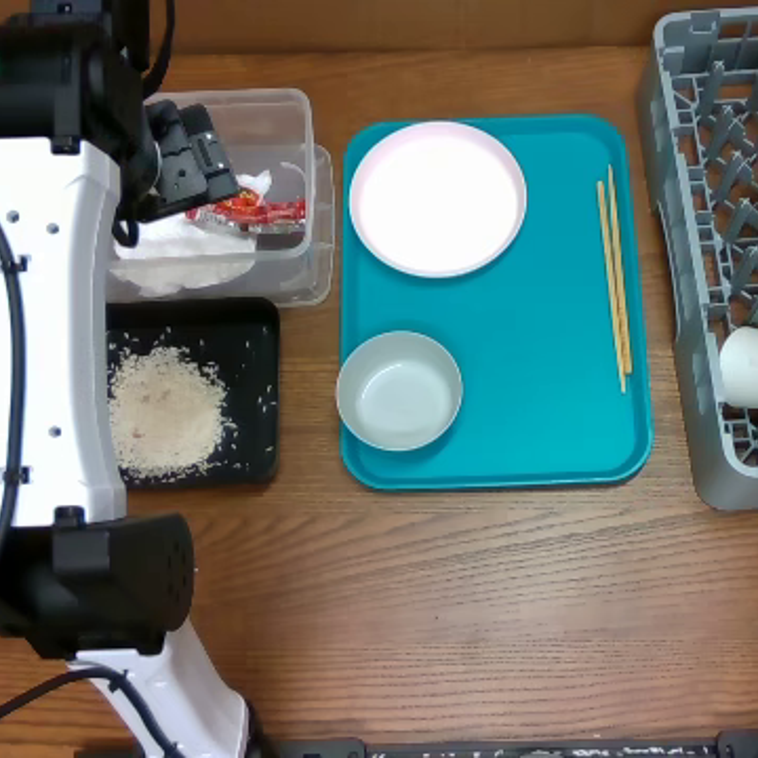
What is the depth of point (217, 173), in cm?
65.6
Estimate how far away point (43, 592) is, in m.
0.479
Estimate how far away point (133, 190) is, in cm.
58.1
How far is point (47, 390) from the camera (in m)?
0.431
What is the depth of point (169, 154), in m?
0.629
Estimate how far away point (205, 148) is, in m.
0.655
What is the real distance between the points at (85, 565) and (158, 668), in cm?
14.3
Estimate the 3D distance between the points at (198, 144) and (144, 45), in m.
0.117
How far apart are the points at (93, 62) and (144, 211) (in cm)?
17.7
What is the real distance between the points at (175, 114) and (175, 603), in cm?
32.1
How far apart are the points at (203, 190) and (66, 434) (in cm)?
25.1
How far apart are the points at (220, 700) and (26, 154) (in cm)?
38.5
